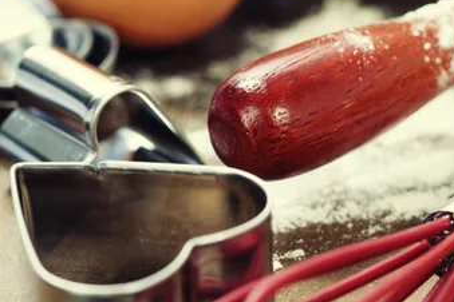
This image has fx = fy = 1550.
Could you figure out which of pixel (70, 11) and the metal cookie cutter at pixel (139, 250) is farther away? Pixel (70, 11) is the farther one.
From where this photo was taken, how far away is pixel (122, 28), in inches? About 13 inches from the camera.
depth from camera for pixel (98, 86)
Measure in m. It's 0.29 meters away.
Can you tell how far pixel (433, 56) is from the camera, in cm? It's 29 centimeters away.
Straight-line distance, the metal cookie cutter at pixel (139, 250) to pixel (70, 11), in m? Straight line: 0.09 meters.
